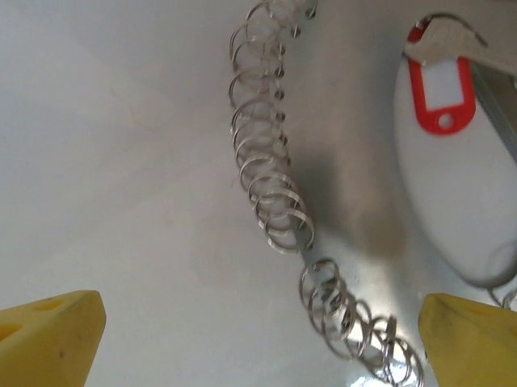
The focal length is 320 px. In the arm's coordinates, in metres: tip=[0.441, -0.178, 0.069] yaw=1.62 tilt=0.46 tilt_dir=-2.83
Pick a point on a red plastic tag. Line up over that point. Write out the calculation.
Red plastic tag: at (440, 81)
Spot straight below the gripper: (275, 264)
Error right in the image ≈ 0.069 m
Error up in the image ≈ 0.081 m
Image right, in the arm's axes = (cos(yaw), sin(yaw)) = (cos(1.62), sin(1.62)) = (-0.049, 0.999)
Image up, in the arm's axes = (-sin(yaw), cos(yaw)) = (-0.999, -0.049)
Move = error right × image right + error up × image up = 0.069 × (-0.049, 0.999) + 0.081 × (-0.999, -0.049) = (-0.084, 0.065) m
Target = tip + move = (0.441, -0.178) + (-0.084, 0.065) = (0.357, -0.113) m
Length of the move = √((-0.084)² + 0.065²) = 0.106 m
Lined up before the move (within 0.02 m)? 0.106 ≥ 0.02, so no
